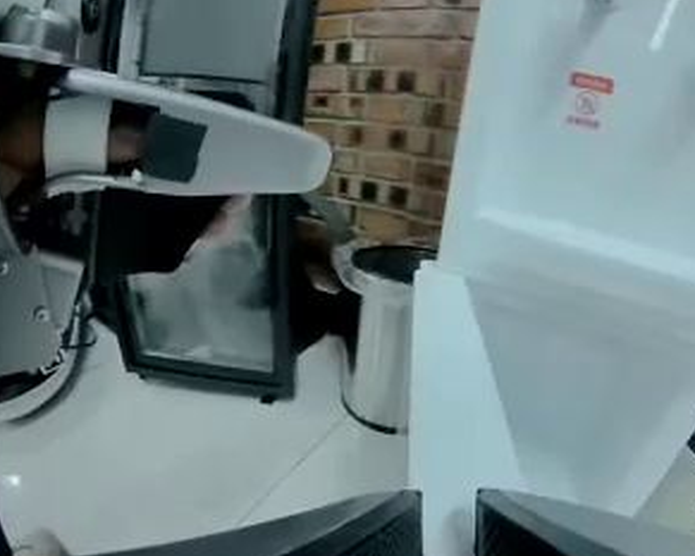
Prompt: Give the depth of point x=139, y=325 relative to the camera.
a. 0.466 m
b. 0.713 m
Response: b. 0.713 m

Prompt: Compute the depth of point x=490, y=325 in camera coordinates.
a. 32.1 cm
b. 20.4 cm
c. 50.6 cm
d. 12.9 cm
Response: a. 32.1 cm

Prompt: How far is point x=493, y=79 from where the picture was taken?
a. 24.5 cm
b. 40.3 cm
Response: a. 24.5 cm

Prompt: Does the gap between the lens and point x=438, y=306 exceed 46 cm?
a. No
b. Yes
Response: a. No

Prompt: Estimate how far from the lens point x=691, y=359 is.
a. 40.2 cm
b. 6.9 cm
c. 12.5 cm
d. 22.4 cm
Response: d. 22.4 cm

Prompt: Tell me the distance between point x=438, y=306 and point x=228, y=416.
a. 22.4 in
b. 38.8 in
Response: a. 22.4 in

